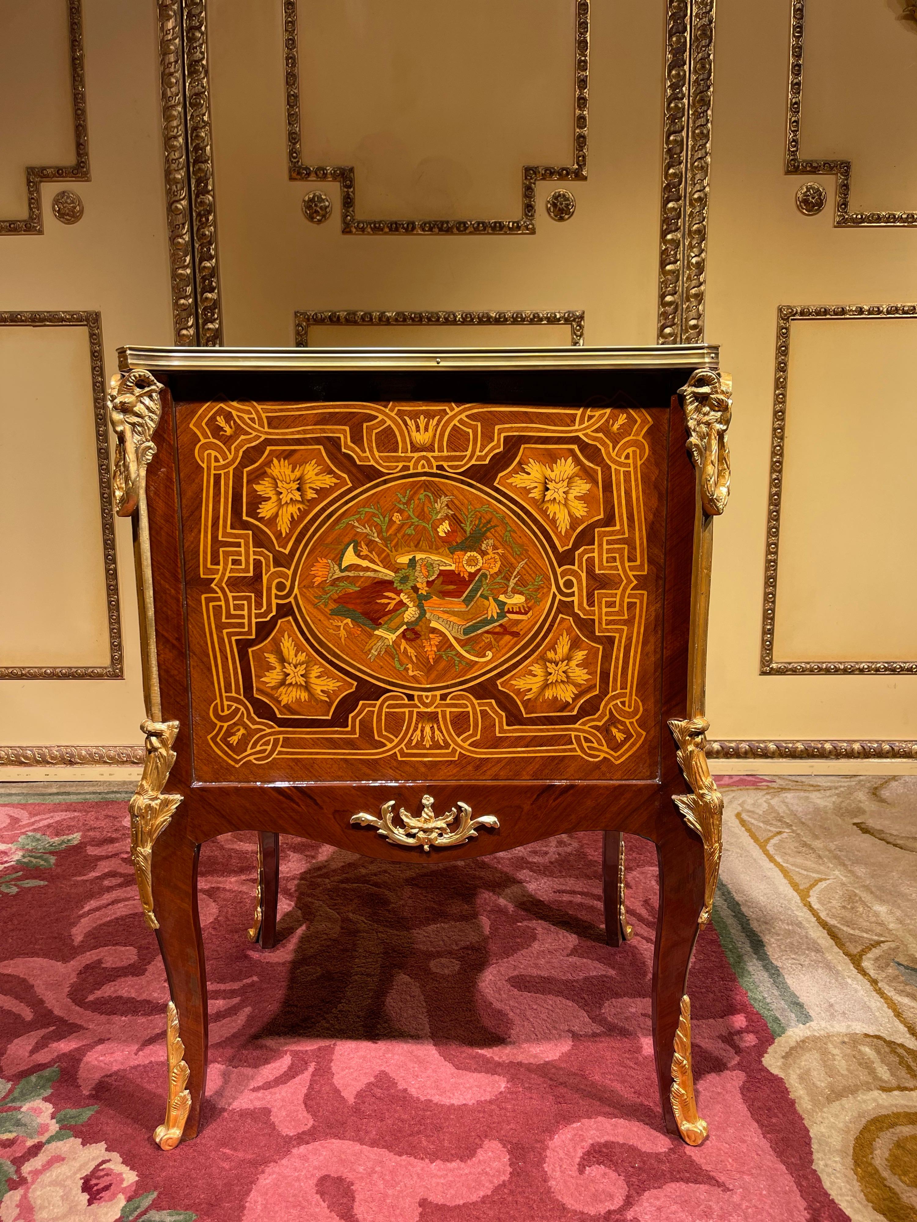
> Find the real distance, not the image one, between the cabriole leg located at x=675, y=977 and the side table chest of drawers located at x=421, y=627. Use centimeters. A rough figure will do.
Roughly 43 centimeters.
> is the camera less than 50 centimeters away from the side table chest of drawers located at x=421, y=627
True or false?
false
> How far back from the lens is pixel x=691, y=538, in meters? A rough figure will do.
I'd estimate 0.97 meters.
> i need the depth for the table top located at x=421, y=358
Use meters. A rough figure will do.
It's 0.93 meters away.
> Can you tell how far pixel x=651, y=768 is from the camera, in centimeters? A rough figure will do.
It's about 102 centimeters away.
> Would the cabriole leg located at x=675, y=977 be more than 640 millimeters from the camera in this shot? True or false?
true
